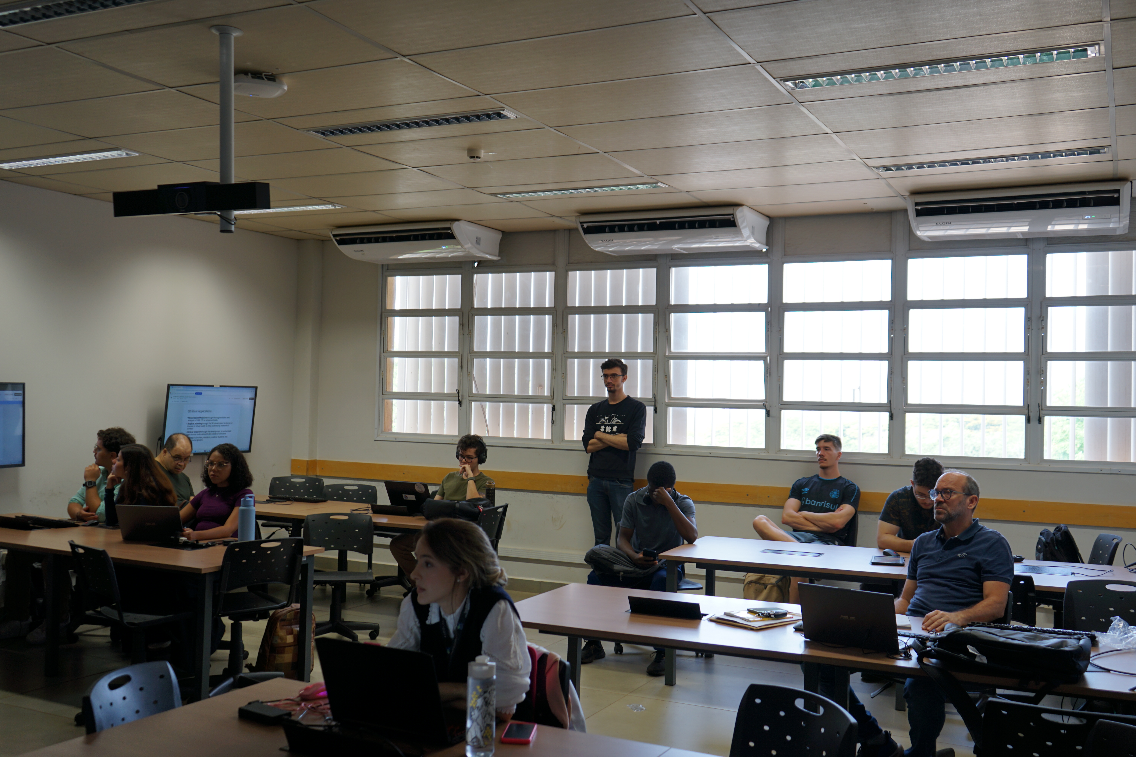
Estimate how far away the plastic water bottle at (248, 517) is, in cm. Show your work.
Edges: (245, 494), (249, 540)
Real size ≈ 26.9 cm
Apparent size = √((249 − 245)² + (540 − 494)²) = 46 px
Focal length ≈ 1070 px
Distance = focal length × real size / apparent size = 1070 × 26.9 / 46 = 625.7 cm
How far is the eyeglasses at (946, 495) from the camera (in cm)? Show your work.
Edges: (928, 492), (960, 492)
Real size ≈ 13.7 cm
Apparent size = 960 − 928 = 32 px
Distance = focal length × real size / apparent size = 1070 × 13.7 / 32 = 458.1 cm
